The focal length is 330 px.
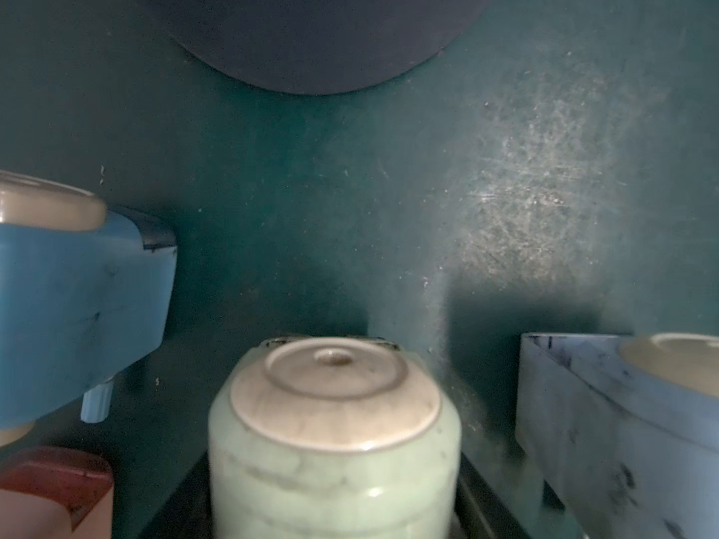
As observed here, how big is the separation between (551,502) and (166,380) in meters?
0.197

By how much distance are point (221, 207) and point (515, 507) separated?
0.197 m

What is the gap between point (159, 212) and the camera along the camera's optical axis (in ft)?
0.500

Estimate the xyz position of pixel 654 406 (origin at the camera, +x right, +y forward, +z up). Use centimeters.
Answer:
(7.4, 9.1, -3.2)

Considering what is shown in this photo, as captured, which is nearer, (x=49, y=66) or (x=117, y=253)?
(x=117, y=253)

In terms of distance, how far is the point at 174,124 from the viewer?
0.148 m

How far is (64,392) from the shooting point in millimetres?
98

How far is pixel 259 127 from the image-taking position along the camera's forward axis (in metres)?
0.150

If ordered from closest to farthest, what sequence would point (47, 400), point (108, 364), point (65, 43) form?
point (47, 400) < point (108, 364) < point (65, 43)

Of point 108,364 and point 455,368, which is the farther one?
point 455,368

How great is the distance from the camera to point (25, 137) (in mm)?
146

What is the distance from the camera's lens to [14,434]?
0.319 ft

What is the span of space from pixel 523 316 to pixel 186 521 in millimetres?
149

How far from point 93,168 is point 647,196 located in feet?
0.826

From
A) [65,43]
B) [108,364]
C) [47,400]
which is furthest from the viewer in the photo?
[65,43]

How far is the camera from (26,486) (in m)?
0.133

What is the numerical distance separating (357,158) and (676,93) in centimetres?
13.6

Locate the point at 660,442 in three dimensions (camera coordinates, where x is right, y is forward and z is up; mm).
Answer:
(74, 90, -40)

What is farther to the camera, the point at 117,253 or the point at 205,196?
the point at 205,196

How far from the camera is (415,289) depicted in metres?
0.159

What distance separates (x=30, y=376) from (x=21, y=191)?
0.161ft

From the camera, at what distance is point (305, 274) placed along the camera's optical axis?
0.157 m

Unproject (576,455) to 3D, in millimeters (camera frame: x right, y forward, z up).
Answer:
(71, 117, -57)
